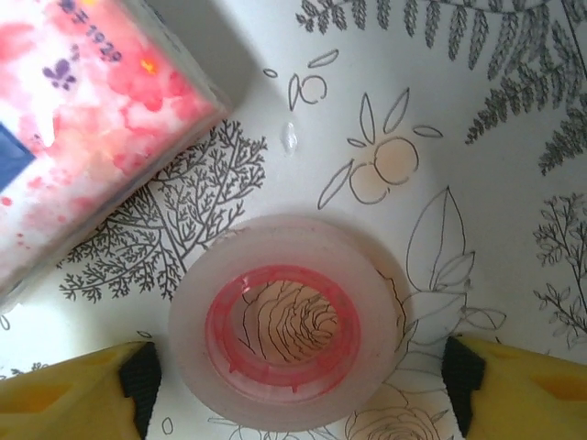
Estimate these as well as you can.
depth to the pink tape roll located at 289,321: 9 centimetres
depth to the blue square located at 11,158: 5 centimetres
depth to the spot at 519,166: 8 centimetres
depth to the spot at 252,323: 9 centimetres
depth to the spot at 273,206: 8 centimetres
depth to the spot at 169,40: 6 centimetres
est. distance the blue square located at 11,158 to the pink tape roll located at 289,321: 7 centimetres
